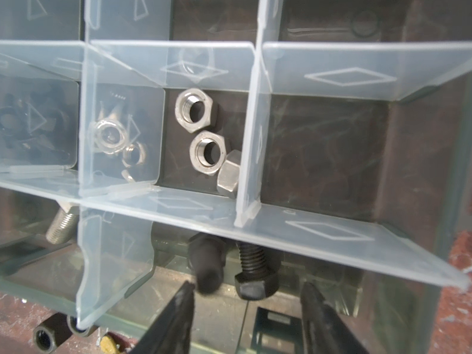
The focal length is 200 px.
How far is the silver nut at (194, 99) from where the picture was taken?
12.7 centimetres
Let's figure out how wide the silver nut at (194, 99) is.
2.6 centimetres
